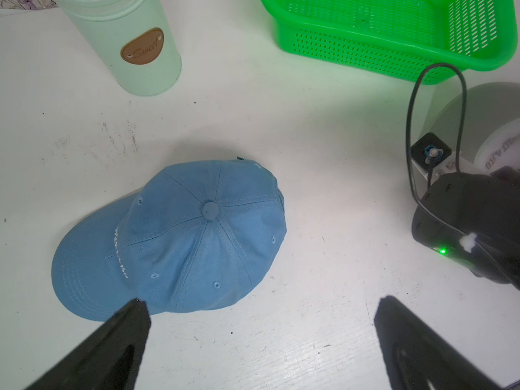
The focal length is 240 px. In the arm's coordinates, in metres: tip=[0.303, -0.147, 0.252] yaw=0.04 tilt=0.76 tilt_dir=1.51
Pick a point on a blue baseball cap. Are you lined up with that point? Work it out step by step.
Blue baseball cap: at (185, 243)
Where the gripper would land if lowered straight down: (250, 272)
Offset right in the image ≈ -0.061 m
Offset up in the image ≈ 0.027 m
Image right, in the arm's axes = (cos(yaw), sin(yaw)) = (cos(0.04), sin(0.04)) = (0.999, 0.040)
Image up, in the arm's axes = (-sin(yaw), cos(yaw)) = (-0.040, 0.999)
Move = offset right · image right + offset up · image up = -0.061 · (0.999, 0.040) + 0.027 · (-0.040, 0.999) = (-0.062, 0.025) m
Target = tip + move = (0.303, -0.147) + (-0.062, 0.025) = (0.241, -0.122) m
Distance to move = √((-0.062)² + 0.025²) = 0.067 m
Lined up (within 0.02 m)? 0.067 ≥ 0.02, so no
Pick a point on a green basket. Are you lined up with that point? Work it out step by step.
Green basket: at (371, 49)
Where the gripper would land if lowered straight down: (250, 272)
Offset right in the image ≈ 0.179 m
Offset up in the image ≈ 0.288 m
Image right, in the arm's axes = (cos(yaw), sin(yaw)) = (cos(0.04), sin(0.04)) = (0.999, 0.040)
Image up, in the arm's axes = (-sin(yaw), cos(yaw)) = (-0.040, 0.999)
Move = offset right · image right + offset up · image up = 0.179 · (0.999, 0.040) + 0.288 · (-0.040, 0.999) = (0.167, 0.295) m
Target = tip + move = (0.303, -0.147) + (0.167, 0.295) = (0.470, 0.148) m
Distance to move = √(0.167² + 0.295²) = 0.339 m
Lined up (within 0.02 m)? 0.339 ≥ 0.02, so no
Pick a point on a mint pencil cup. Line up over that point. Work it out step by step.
Mint pencil cup: at (125, 35)
Where the gripper would land if lowered straight down: (250, 272)
Offset right in the image ≈ -0.145 m
Offset up in the image ≈ 0.241 m
Image right, in the arm's axes = (cos(yaw), sin(yaw)) = (cos(0.04), sin(0.04)) = (0.999, 0.040)
Image up, in the arm's axes = (-sin(yaw), cos(yaw)) = (-0.040, 0.999)
Move = offset right · image right + offset up · image up = -0.145 · (0.999, 0.040) + 0.241 · (-0.040, 0.999) = (-0.154, 0.235) m
Target = tip + move = (0.303, -0.147) + (-0.154, 0.235) = (0.149, 0.088) m
Distance to move = √((-0.154)² + 0.235²) = 0.281 m
Lined up before moving (within 0.02 m)? 0.281 ≥ 0.02, so no
